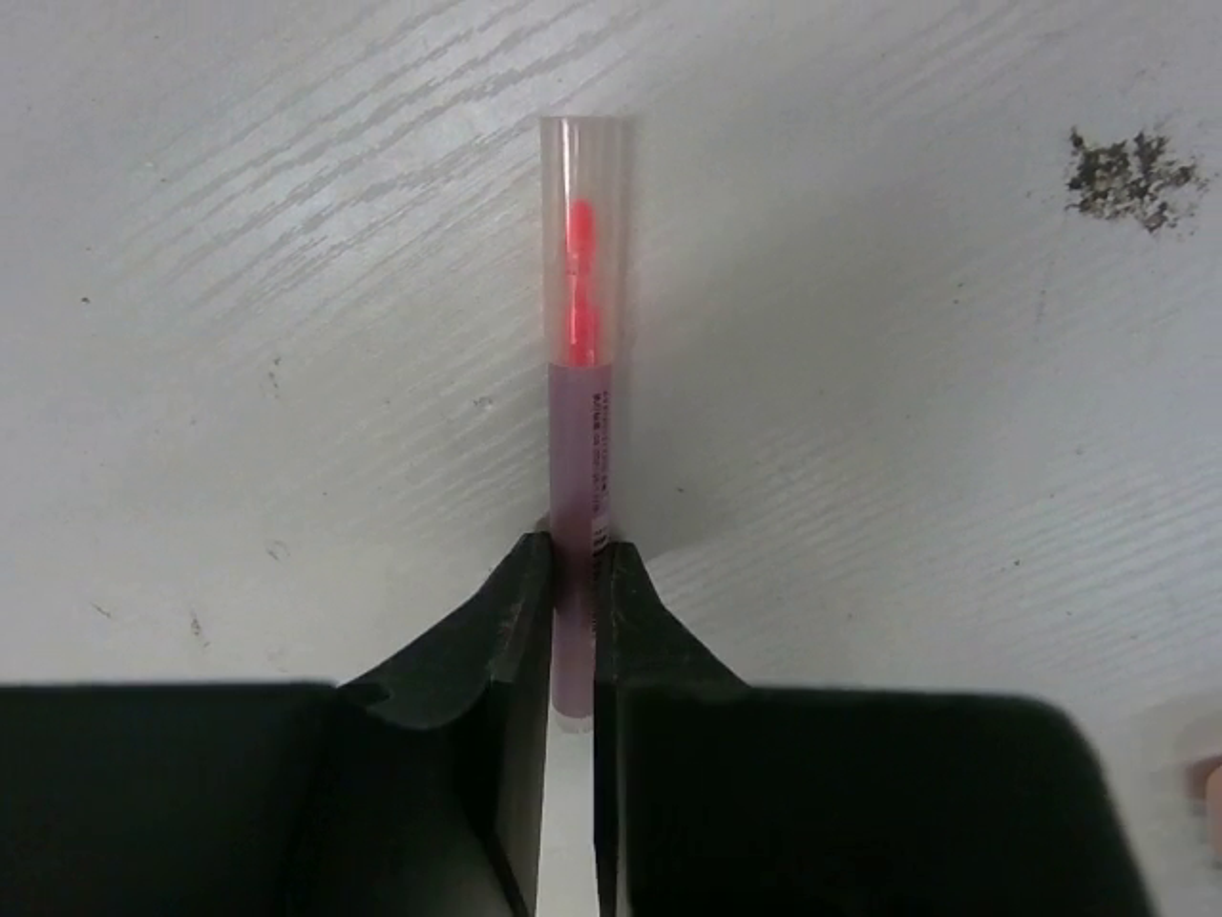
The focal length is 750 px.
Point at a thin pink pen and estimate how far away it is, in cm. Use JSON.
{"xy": [583, 148], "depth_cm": 12.0}
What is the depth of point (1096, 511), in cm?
14.2
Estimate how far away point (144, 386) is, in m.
0.14
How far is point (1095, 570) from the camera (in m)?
0.15
